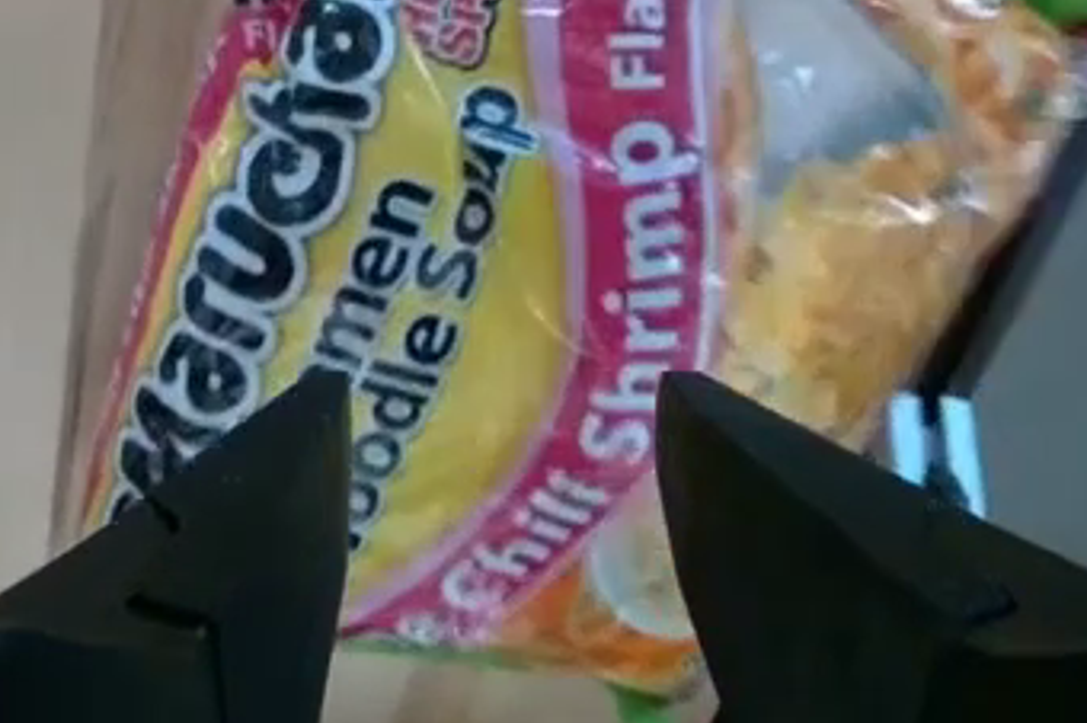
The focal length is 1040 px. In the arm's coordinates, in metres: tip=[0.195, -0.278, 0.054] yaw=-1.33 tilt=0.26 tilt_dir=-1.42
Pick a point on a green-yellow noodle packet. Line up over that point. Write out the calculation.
Green-yellow noodle packet: at (621, 203)
Where the gripper would land: (463, 356)
Gap right in the picture ≈ 0.017 m
Gap up in the picture ≈ 0.019 m
Picture right, in the arm's axes = (cos(yaw), sin(yaw)) = (cos(-1.33), sin(-1.33)) = (0.238, -0.971)
Picture up, in the arm's axes = (-sin(yaw), cos(yaw)) = (0.971, 0.238)
Move = gap right × picture right + gap up × picture up = 0.017 × (0.238, -0.971) + 0.019 × (0.971, 0.238) = (0.022, -0.012) m
Goal = tip + move = (0.195, -0.278) + (0.022, -0.012) = (0.217, -0.290) m
Distance to move = √(0.022² + (-0.012)²) = 0.025 m
Lined up before the move (within 0.02 m)? 0.025 ≥ 0.02, so no
